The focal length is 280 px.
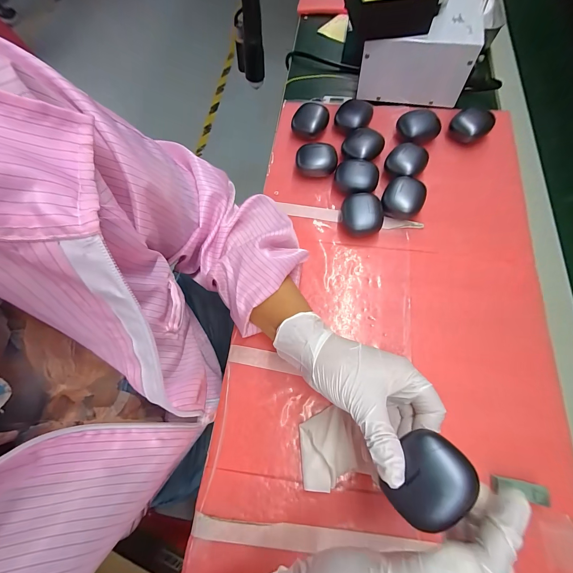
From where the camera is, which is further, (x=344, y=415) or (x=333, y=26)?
(x=333, y=26)

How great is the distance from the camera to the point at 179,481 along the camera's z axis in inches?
14.82

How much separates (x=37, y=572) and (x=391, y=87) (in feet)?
2.079

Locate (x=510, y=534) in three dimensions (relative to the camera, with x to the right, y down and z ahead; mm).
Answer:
(123, 136, 146)

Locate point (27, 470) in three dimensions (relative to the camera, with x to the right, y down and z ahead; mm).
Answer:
(-143, 102, 152)

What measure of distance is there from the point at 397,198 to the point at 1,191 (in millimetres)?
358

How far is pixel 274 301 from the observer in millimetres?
267

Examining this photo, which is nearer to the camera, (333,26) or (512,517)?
(512,517)

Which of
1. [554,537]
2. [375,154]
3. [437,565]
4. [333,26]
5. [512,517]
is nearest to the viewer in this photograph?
[437,565]

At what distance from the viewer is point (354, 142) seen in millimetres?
408

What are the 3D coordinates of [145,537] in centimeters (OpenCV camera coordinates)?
(-23.8, 42.5, 45.6)

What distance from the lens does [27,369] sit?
0.533ft

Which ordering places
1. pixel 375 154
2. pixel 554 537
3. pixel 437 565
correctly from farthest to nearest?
1. pixel 375 154
2. pixel 554 537
3. pixel 437 565

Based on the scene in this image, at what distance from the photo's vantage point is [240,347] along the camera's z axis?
1.044 ft

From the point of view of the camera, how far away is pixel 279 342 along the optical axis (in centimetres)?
24.5

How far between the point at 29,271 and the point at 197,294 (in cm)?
31.4

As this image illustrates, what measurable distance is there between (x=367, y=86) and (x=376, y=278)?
0.330 meters

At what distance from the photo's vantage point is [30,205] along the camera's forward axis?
0.126 m

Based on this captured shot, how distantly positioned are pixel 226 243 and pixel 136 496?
0.738 feet

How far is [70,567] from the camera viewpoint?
157mm

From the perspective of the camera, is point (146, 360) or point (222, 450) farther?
point (222, 450)

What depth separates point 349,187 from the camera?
1.262 feet

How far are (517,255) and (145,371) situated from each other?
1.383ft
